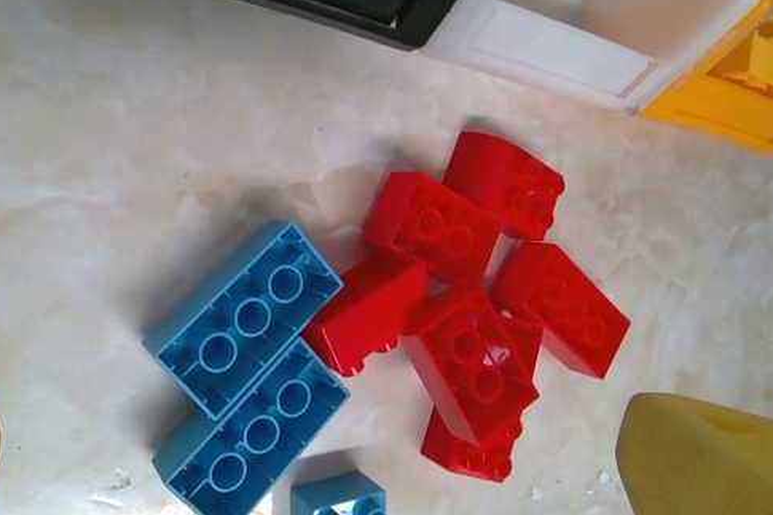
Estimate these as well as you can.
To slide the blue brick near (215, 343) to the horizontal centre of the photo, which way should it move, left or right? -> right
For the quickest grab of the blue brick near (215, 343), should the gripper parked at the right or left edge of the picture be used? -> left
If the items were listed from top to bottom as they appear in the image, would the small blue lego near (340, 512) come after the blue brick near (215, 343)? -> yes
